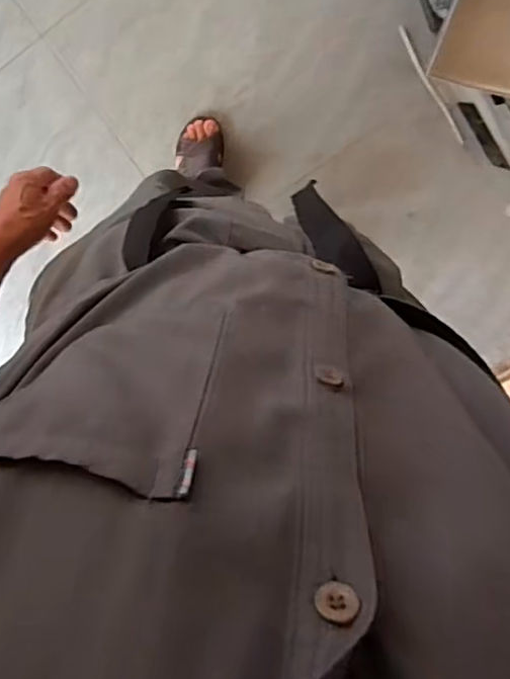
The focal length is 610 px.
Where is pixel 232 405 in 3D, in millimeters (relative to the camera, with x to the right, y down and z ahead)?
(-11, 23, 257)

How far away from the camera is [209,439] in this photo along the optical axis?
0.24 m

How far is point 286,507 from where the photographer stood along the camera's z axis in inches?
9.01

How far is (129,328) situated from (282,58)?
1.07m

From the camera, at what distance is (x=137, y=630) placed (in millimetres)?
187

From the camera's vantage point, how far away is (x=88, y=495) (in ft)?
0.70

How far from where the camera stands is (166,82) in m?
1.20

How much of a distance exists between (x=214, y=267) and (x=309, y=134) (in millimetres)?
1012

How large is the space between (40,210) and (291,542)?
469 mm

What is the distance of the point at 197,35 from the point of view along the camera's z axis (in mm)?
1166

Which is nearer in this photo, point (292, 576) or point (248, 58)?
point (292, 576)

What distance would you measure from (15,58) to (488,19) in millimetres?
917

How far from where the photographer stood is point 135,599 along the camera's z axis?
19.3cm

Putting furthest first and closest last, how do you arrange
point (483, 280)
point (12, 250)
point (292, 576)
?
point (483, 280)
point (12, 250)
point (292, 576)

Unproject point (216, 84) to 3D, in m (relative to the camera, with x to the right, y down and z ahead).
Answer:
(-0.078, -0.538, 1.215)

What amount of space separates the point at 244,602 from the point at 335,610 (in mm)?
26

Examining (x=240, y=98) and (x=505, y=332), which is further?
(x=505, y=332)

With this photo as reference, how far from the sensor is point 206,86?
1215 mm

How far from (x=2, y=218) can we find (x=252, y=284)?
0.34 metres

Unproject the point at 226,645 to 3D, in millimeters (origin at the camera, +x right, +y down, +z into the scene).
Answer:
(-11, 79, 192)

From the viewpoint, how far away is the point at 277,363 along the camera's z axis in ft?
0.94

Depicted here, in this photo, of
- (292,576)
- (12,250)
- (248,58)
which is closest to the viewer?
(292,576)

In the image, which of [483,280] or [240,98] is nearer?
[240,98]
